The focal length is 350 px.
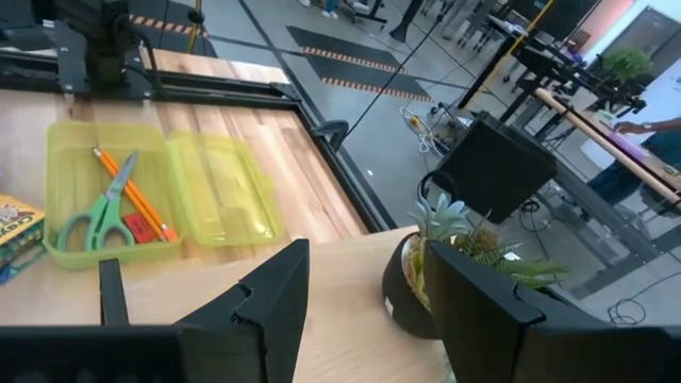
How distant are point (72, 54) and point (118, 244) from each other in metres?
0.37

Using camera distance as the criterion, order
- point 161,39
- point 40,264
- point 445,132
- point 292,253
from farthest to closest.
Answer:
point 445,132 > point 161,39 > point 40,264 > point 292,253

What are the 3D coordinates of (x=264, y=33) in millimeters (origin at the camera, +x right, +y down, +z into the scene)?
(-651, -1422, 3065)

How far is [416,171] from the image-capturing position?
254.7 cm

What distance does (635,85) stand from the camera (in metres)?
2.16

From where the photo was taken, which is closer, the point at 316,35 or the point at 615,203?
the point at 615,203

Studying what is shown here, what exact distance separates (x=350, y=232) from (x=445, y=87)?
13.304 ft

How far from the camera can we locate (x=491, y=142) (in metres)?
2.20

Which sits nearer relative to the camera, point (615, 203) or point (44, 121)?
point (44, 121)

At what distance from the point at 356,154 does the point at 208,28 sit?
1.58 m

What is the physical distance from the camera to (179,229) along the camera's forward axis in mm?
464

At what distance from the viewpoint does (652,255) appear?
192.8 centimetres

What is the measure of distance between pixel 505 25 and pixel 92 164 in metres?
3.10

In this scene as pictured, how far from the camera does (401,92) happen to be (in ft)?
11.54

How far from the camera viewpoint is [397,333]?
1.080 feet

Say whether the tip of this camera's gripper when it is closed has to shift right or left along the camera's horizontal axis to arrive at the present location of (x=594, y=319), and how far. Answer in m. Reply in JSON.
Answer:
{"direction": "right", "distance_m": 0.035}

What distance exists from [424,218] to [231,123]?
1.546 feet

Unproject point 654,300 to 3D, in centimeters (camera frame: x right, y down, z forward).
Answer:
(232.7, 78.9, 250.4)

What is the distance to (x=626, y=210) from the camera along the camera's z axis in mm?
2326

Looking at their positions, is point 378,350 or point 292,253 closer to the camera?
point 292,253

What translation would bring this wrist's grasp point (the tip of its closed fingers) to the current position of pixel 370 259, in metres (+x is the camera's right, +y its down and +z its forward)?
(0.026, 0.055, 0.273)

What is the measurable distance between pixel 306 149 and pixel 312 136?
0.05 meters

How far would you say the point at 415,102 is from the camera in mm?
3465

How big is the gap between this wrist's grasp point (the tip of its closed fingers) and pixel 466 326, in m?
0.04

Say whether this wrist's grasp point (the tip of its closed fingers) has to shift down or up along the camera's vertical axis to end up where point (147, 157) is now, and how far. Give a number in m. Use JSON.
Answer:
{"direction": "up", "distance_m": 0.072}

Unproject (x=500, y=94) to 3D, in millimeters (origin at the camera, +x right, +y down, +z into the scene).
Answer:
(2193, -1327, 4609)

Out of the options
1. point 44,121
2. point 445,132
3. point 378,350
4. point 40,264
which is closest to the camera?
point 378,350
